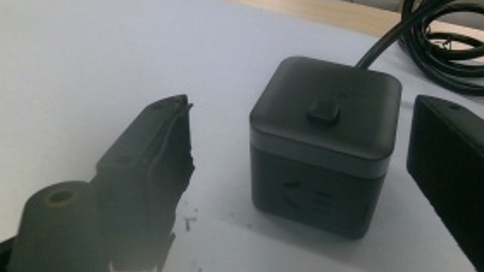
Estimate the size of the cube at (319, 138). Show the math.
Actual span ~ 7.9 cm
Edge pixels: (293, 221), (342, 65)
Span in the image = sqrt((342 - 293)**2 + (221 - 65)**2) = 164 px
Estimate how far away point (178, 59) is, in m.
0.29
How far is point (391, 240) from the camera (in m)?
0.17
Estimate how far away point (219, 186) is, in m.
0.20
